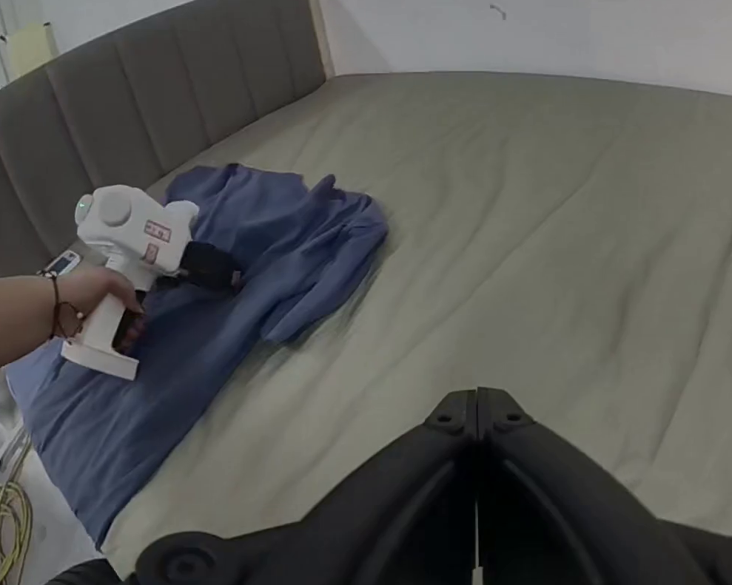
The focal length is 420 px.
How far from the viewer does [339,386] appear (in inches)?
14.80

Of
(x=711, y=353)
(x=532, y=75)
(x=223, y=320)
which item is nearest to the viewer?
(x=711, y=353)

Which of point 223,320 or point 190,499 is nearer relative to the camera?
point 190,499

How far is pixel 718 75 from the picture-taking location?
61.2 centimetres

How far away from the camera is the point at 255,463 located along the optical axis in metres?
0.341

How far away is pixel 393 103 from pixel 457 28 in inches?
12.29

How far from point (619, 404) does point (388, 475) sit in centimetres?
28.4

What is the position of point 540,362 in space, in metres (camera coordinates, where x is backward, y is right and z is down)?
(-0.333, 0.145, 0.063)

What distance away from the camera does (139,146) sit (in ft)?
2.786

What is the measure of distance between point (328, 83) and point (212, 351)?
102.7 centimetres

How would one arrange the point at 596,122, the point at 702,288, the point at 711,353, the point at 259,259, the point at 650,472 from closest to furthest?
the point at 650,472 → the point at 711,353 → the point at 702,288 → the point at 259,259 → the point at 596,122

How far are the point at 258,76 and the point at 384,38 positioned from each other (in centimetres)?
38.4

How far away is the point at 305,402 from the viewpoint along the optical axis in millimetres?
374

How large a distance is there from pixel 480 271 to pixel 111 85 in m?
0.855

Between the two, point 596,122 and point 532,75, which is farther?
point 532,75

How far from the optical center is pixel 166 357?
44.1 cm

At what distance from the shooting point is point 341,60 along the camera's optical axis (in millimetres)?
1223

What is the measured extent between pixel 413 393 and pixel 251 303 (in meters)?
0.210

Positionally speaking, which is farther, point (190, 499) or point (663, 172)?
point (663, 172)

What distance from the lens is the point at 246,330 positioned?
438mm

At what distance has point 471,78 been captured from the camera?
93.6 cm

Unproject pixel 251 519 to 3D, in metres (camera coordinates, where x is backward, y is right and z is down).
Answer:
(-0.305, -0.099, 0.180)

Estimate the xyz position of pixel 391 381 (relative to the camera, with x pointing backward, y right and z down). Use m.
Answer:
(-0.365, 0.020, 0.078)
